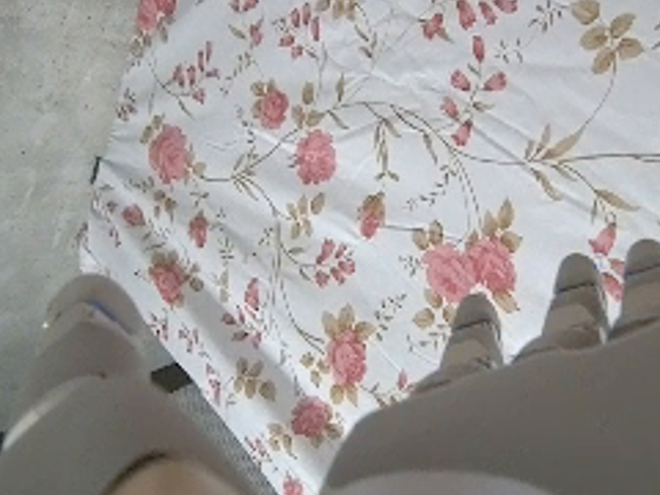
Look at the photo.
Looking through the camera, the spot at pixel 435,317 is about 0.625 meters away.
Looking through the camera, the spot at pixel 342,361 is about 0.702 meters away.
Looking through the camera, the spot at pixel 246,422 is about 0.824 meters away.
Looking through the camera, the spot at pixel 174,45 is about 0.855 meters away.
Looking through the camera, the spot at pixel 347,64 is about 0.668 meters away.
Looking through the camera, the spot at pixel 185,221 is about 0.871 meters away.
